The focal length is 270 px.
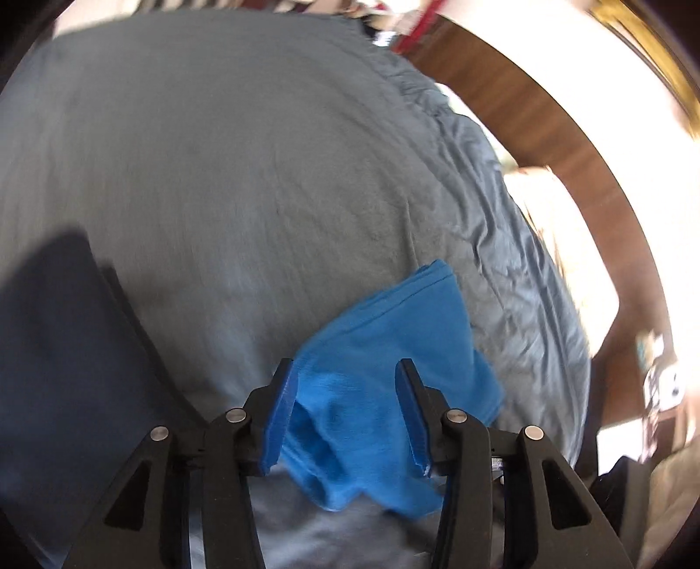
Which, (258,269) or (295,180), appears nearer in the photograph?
(258,269)

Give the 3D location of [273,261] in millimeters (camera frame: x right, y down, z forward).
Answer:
(-61, -30, 223)

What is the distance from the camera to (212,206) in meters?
0.21

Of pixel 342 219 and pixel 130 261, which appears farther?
pixel 342 219

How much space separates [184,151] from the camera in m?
0.21

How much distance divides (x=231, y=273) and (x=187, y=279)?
3.6 centimetres

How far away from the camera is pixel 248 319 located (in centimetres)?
19.3

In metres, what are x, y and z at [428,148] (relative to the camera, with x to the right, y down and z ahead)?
(0.186, -0.334, 0.516)

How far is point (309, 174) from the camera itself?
0.29m

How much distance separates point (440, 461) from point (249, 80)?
0.52 m

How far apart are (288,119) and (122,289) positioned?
311 millimetres

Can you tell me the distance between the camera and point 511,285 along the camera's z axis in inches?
18.25

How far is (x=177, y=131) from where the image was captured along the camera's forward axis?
218 mm

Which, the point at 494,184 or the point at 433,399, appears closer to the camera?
the point at 433,399

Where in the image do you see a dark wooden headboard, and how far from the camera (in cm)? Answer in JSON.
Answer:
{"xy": [546, 145], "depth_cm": 73.7}

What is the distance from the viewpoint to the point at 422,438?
0.07 metres

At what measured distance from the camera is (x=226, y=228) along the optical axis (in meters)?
0.21

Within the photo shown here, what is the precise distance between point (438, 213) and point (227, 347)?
1.217 ft
